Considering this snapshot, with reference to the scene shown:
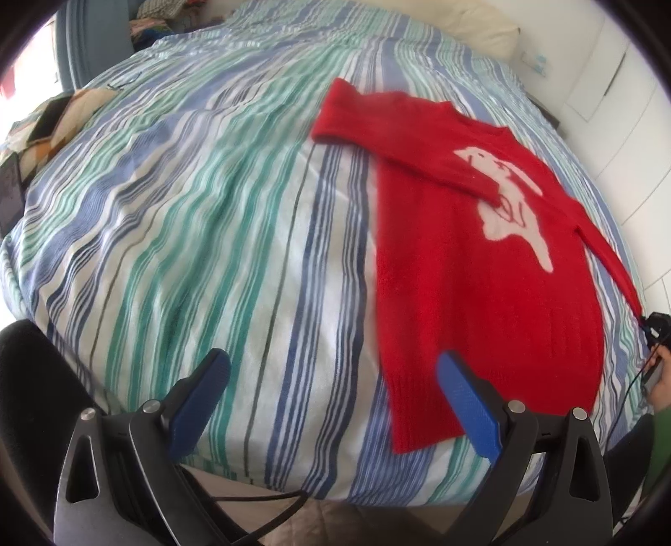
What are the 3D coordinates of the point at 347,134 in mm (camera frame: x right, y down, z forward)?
(17, -153, 244)

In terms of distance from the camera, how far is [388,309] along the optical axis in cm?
16.8

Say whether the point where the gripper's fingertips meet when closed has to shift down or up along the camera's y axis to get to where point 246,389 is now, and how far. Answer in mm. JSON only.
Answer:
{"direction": "down", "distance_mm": 28}

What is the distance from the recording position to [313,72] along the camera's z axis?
0.374 m

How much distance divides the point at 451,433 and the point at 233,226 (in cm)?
21.3

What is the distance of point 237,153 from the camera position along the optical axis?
226 millimetres

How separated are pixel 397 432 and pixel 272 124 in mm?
317

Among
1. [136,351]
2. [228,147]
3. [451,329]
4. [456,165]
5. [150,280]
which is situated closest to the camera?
[136,351]

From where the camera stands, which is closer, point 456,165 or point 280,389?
point 280,389

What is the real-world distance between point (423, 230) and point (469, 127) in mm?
307

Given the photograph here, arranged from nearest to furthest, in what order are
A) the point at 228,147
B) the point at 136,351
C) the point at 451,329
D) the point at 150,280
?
the point at 136,351 → the point at 150,280 → the point at 451,329 → the point at 228,147

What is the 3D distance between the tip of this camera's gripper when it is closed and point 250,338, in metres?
0.051

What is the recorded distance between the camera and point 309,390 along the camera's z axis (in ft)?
0.450

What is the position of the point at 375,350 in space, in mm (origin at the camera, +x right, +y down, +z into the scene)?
(27, 44, 155)

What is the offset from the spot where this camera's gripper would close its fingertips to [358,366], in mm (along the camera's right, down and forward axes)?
(16, 18, 18)

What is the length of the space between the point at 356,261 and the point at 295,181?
9.2 centimetres

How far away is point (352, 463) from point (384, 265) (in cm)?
13.6

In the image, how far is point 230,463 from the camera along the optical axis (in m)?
0.114

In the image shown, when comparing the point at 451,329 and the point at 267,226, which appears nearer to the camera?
the point at 451,329

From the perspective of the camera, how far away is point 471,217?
22.6cm

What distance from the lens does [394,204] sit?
0.716 feet

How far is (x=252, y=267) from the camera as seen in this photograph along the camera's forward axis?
0.169 metres

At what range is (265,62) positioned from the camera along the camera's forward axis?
389 millimetres

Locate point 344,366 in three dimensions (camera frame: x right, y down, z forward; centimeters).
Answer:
(0.7, 5.2, 14.6)

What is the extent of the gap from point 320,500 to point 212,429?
0.081 metres

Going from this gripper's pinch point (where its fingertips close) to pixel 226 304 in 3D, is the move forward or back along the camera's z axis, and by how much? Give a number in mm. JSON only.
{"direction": "forward", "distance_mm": 22}

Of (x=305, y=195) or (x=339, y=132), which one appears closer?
(x=305, y=195)
